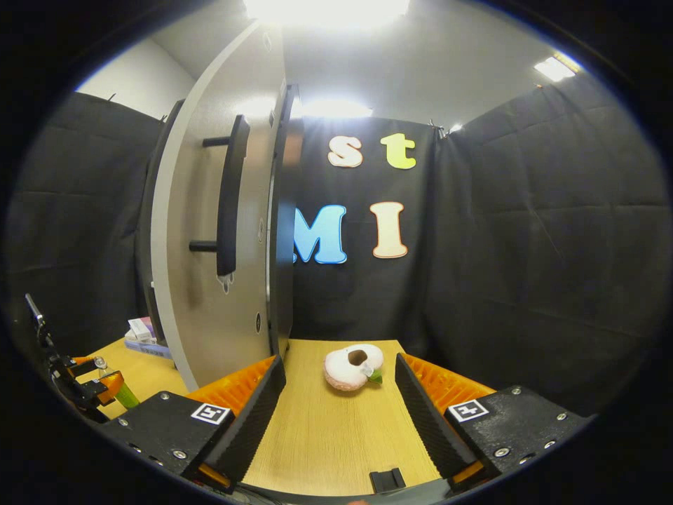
**Question:** Which is nearest the camera out of the point at x=426, y=232 and the point at x=200, y=195?
**Answer:** The point at x=200, y=195 sits closer.

**Question:** What distance separates the point at x=201, y=127 from the camera?
**Answer:** Depth: 0.124 m.

**Question:** I need to know: is the point at x=351, y=189 nearer the camera than the point at x=347, y=409 is?
**Answer:** No.

**Question:** Which is nearest the camera out of the point at x=501, y=214 and the point at x=284, y=400?
**Answer:** the point at x=284, y=400

**Question:** Determine the distance from the point at x=347, y=409 to the point at x=501, y=214.
**Answer:** It's about 0.887 m.

**Question:** distance the point at x=201, y=127 and the point at x=284, y=400
**Answer:** Around 0.658 m.

